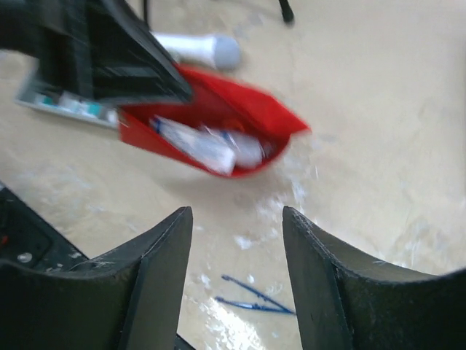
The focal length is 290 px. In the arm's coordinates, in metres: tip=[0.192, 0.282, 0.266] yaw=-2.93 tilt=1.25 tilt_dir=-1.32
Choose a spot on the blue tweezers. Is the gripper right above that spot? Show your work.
Blue tweezers: pixel (280, 309)
Going straight down, the gripper lands at: (257, 259)
Gap right in the image ≈ 0.027 m
Gap up in the image ≈ -0.060 m
Image right, in the arm's axes = (cos(yaw), sin(yaw)) = (cos(-2.93), sin(-2.93)) = (-0.978, -0.210)
Image up, in the arm's axes = (-sin(yaw), cos(yaw)) = (0.210, -0.978)
Move = gap right × image right + gap up × image up = 0.027 × (-0.978, -0.210) + (-0.060) × (0.210, -0.978) = (-0.039, 0.053) m
New position = tip + move = (0.192, 0.282) + (-0.039, 0.053) = (0.153, 0.335) m
Length of the move = √((-0.039)² + 0.053²) = 0.066 m
Lined up (within 0.02 m)? 0.066 ≥ 0.02, so no
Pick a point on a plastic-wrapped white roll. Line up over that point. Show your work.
Plastic-wrapped white roll: pixel (217, 51)
Going straight down, the gripper lands at: (257, 259)
Gap right in the image ≈ -0.050 m
Gap up in the image ≈ 0.287 m
Image right, in the arm's axes = (cos(yaw), sin(yaw)) = (cos(-2.93), sin(-2.93)) = (-0.978, -0.210)
Image up, in the arm's axes = (-sin(yaw), cos(yaw)) = (0.210, -0.978)
Move = gap right × image right + gap up × image up = -0.050 × (-0.978, -0.210) + 0.287 × (0.210, -0.978) = (0.109, -0.270) m
New position = tip + move = (0.192, 0.282) + (0.109, -0.270) = (0.301, 0.012) m
Length of the move = √(0.109² + (-0.270)²) = 0.291 m
Lined up before the move (within 0.02 m)? 0.291 ≥ 0.02, so no
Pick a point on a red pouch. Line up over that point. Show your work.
Red pouch: pixel (223, 103)
Going straight down, the gripper lands at: (257, 259)
Gap right in the image ≈ -0.017 m
Gap up in the image ≈ 0.106 m
Image right, in the arm's axes = (cos(yaw), sin(yaw)) = (cos(-2.93), sin(-2.93)) = (-0.978, -0.210)
Image up, in the arm's axes = (-sin(yaw), cos(yaw)) = (0.210, -0.978)
Move = gap right × image right + gap up × image up = -0.017 × (-0.978, -0.210) + 0.106 × (0.210, -0.978) = (0.039, -0.100) m
New position = tip + move = (0.192, 0.282) + (0.039, -0.100) = (0.231, 0.182) m
Length of the move = √(0.039² + (-0.100)²) = 0.107 m
Lined up before the move (within 0.02 m)? 0.107 ≥ 0.02, so no
